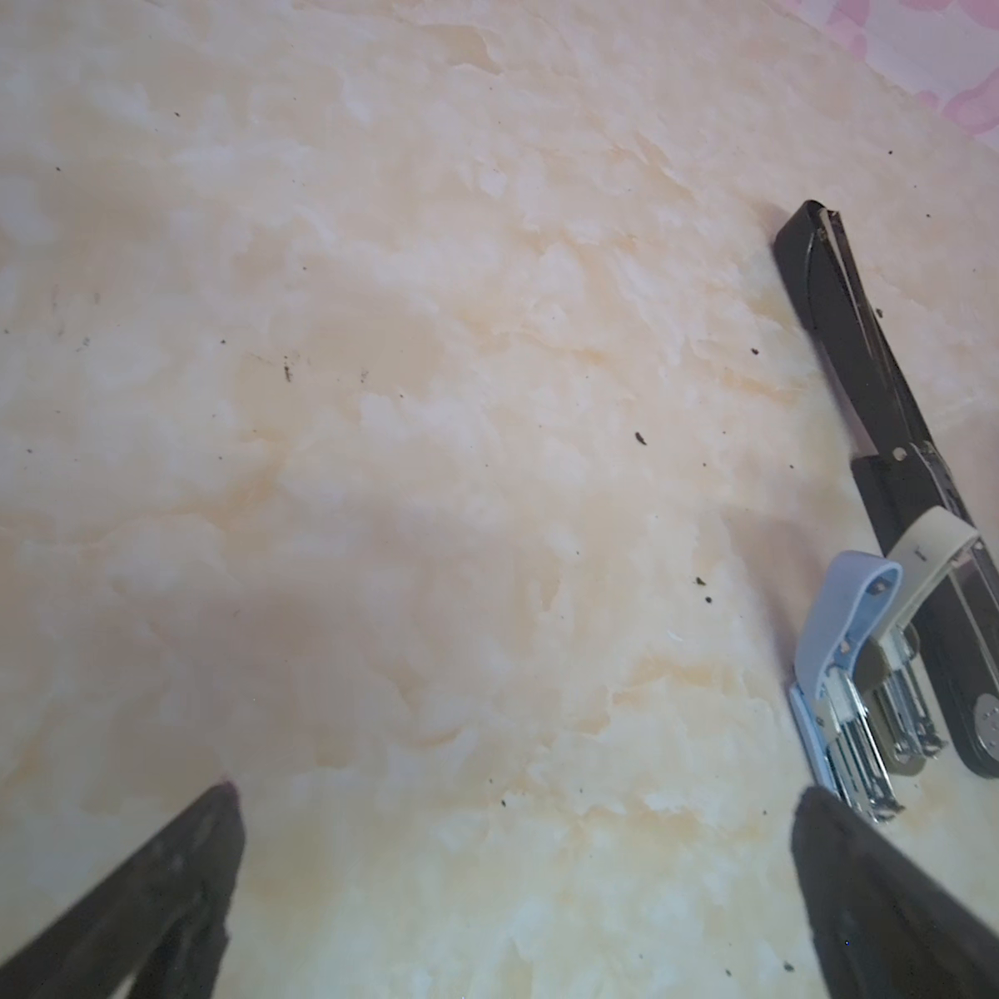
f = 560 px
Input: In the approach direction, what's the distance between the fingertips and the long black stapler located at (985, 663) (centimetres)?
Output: 13.7 centimeters
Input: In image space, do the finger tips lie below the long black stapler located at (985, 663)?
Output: yes
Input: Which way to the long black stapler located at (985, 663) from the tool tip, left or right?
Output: right
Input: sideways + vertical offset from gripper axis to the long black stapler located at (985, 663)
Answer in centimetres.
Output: right 22.5 centimeters / down 9.4 centimeters
